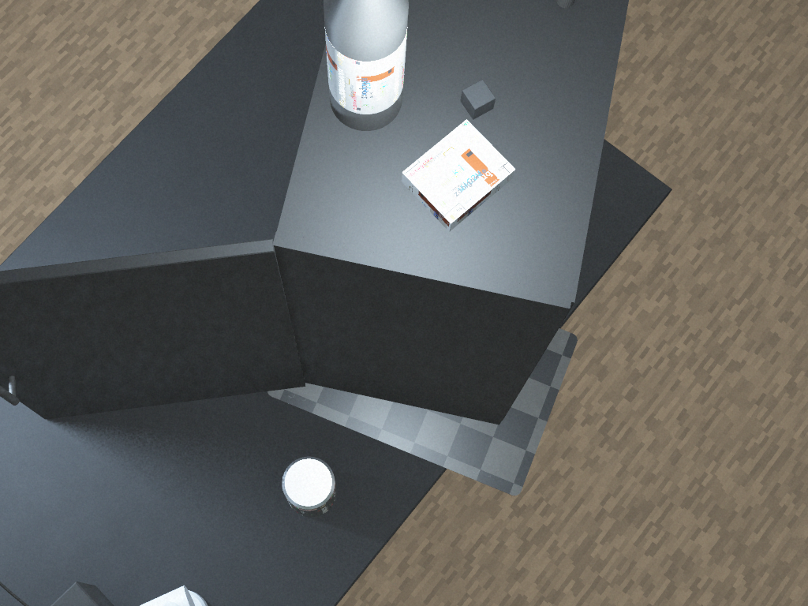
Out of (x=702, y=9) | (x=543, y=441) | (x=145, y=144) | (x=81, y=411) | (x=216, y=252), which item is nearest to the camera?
(x=216, y=252)

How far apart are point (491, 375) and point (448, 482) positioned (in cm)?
121.6

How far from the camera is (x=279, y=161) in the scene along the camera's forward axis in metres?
1.88

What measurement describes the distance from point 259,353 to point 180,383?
170 millimetres

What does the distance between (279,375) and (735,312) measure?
148.8cm

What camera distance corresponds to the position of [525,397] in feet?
5.85

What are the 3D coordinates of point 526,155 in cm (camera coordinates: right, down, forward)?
(12.7, -15.3, 120.4)

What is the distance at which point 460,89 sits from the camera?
4.012 ft

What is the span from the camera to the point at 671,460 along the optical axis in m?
2.69

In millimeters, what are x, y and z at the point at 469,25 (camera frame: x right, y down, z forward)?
(70, -296, 1244)

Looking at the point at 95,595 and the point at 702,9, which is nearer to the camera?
the point at 95,595

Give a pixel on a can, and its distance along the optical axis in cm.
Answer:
(309, 486), 162.7 cm

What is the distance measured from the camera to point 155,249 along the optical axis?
6.013 ft

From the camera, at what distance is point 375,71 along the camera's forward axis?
108.3 cm

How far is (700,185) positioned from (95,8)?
159.4 cm

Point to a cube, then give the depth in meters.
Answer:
[477, 99], 1.192 meters

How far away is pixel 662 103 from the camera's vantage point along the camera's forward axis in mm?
2950

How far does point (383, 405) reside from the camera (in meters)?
1.77

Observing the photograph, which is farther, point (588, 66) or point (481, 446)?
point (481, 446)
